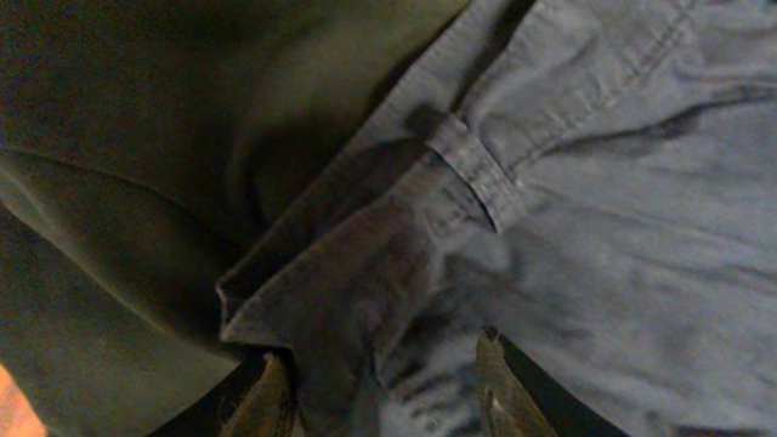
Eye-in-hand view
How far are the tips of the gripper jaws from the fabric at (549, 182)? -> 2.8 inches
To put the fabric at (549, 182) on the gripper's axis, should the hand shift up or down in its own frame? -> up
